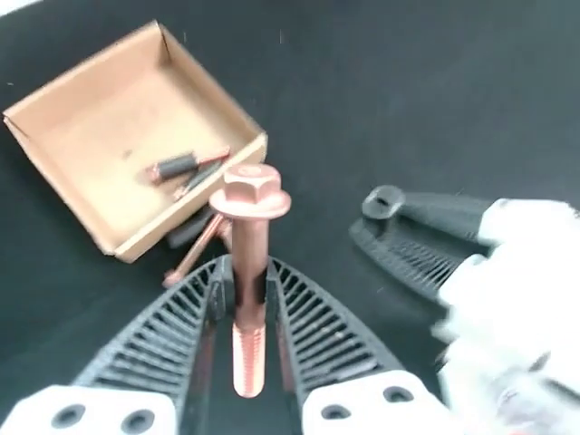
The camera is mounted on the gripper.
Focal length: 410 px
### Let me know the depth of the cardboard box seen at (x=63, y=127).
39.2 centimetres or so.

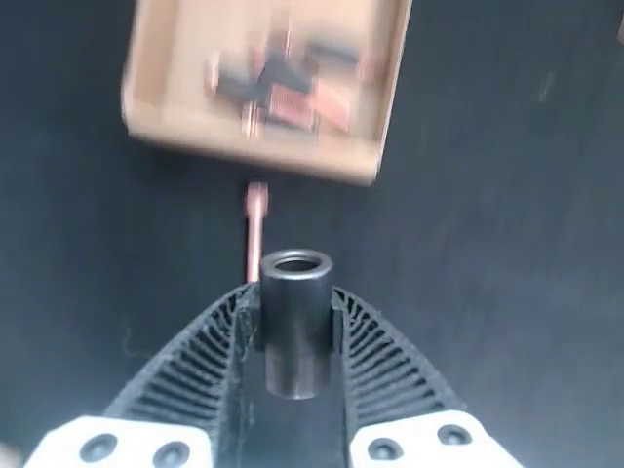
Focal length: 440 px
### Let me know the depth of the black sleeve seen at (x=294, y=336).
11.9 centimetres or so.

